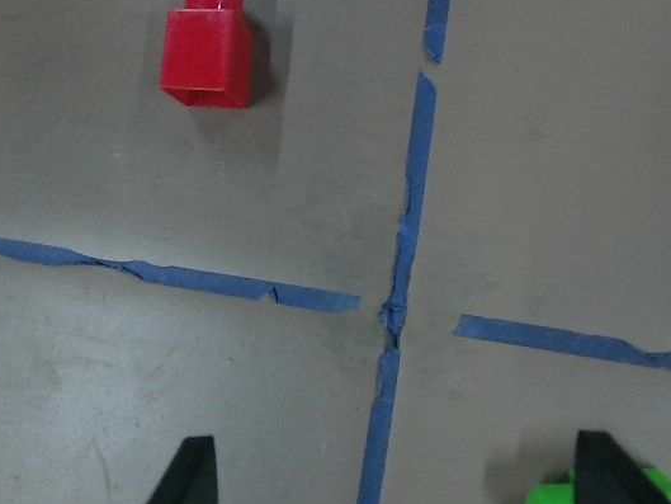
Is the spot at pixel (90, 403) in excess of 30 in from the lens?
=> no
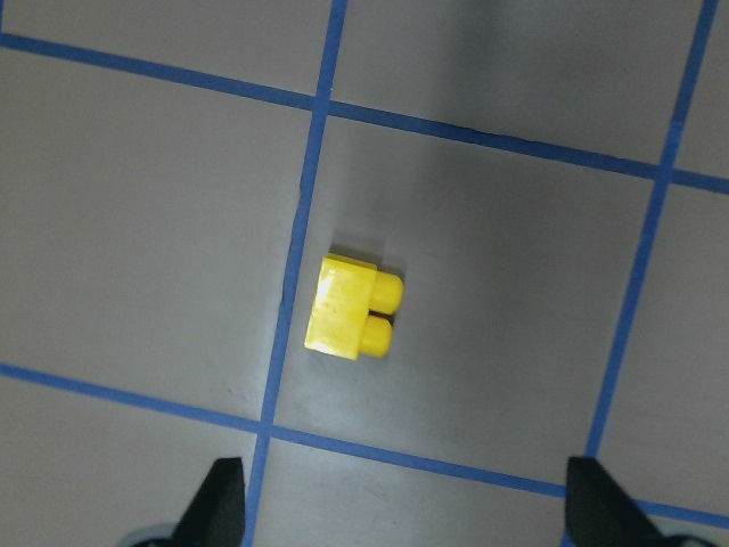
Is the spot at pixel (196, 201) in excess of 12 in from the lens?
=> yes
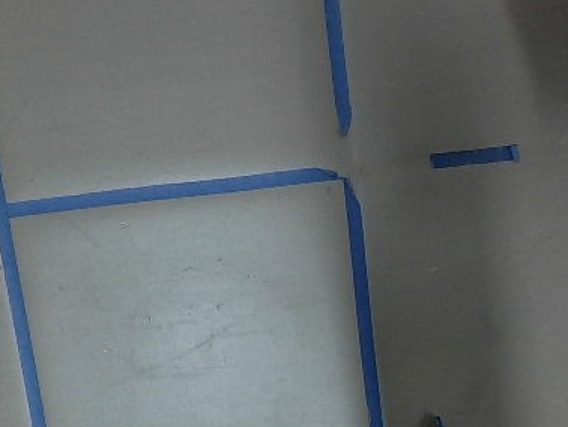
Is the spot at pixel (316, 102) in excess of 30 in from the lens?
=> no
